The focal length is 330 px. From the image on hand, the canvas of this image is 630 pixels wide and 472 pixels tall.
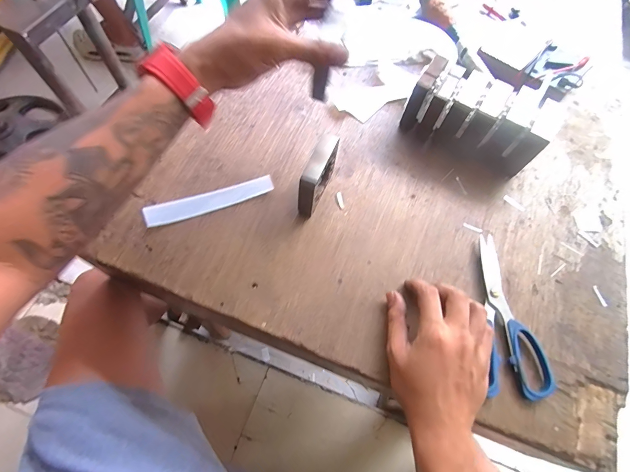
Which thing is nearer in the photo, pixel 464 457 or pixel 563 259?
pixel 464 457

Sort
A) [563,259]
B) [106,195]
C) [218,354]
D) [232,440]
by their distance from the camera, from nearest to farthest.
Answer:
[106,195] < [563,259] < [232,440] < [218,354]

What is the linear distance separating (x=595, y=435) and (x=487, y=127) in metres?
0.358

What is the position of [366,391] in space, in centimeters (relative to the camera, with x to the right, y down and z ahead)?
(14.4, 43.9, 93.7)

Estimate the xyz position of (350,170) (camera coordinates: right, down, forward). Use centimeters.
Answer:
(4.7, -8.9, 44.9)

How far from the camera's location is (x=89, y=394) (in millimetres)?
428

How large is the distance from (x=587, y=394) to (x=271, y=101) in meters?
0.530

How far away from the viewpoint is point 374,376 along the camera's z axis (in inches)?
13.54

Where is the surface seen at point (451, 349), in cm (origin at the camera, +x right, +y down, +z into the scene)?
(12.5, 10.4, 30.4)

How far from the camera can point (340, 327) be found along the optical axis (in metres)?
0.362

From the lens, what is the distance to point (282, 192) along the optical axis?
1.407 feet

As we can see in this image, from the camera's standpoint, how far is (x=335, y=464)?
713 millimetres

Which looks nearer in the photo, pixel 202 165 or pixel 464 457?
pixel 464 457

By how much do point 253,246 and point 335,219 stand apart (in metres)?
0.108

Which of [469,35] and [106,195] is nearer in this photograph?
[106,195]

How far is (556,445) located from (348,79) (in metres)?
0.524

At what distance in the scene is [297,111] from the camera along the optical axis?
1.600 ft

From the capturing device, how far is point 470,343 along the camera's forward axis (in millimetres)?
311

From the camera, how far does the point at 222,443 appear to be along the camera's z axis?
0.721 meters

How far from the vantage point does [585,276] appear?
0.408 metres

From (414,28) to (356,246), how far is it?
1.364 ft

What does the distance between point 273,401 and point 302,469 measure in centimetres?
14.8

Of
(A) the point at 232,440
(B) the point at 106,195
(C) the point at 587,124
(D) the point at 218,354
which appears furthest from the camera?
(D) the point at 218,354
